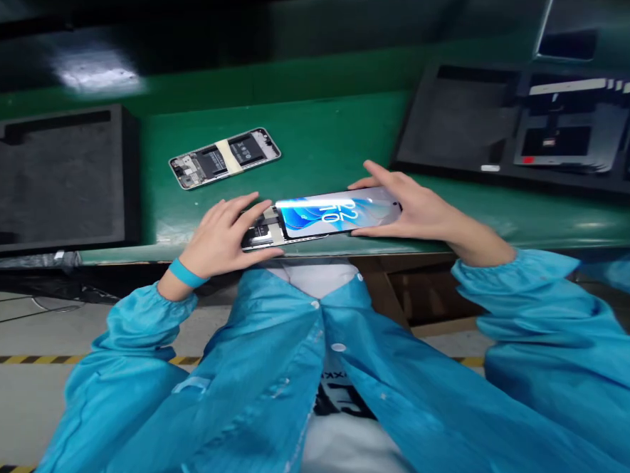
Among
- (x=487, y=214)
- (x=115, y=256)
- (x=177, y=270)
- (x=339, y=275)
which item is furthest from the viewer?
(x=339, y=275)

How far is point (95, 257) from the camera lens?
28.8cm

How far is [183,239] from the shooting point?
0.997ft

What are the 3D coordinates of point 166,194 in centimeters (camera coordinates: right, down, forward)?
(-23.7, -9.0, 31.0)

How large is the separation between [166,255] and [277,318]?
252mm

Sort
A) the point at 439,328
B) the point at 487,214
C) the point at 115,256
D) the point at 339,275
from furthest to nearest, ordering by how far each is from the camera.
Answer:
the point at 439,328 > the point at 339,275 > the point at 487,214 > the point at 115,256

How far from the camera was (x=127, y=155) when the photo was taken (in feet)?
0.91

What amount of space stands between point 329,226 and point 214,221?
156 mm

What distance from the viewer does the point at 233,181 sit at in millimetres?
322

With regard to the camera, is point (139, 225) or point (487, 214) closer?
point (139, 225)

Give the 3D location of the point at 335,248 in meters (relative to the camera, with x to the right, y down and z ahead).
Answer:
(0.026, 0.022, 0.332)

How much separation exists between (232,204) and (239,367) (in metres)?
0.27

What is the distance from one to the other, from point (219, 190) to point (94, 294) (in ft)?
1.96

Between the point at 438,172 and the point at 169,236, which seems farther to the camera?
the point at 438,172

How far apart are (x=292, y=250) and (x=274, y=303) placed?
19.7 cm

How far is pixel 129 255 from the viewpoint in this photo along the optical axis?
0.30 meters

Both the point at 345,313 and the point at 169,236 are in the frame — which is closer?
the point at 169,236

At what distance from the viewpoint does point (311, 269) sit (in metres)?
0.45

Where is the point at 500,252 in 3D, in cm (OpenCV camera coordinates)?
(20.2, 2.3, 31.5)

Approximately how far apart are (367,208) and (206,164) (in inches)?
10.12

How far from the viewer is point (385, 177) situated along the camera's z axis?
28.1 centimetres

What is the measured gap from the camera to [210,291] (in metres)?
0.92

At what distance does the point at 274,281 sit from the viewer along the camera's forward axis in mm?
468
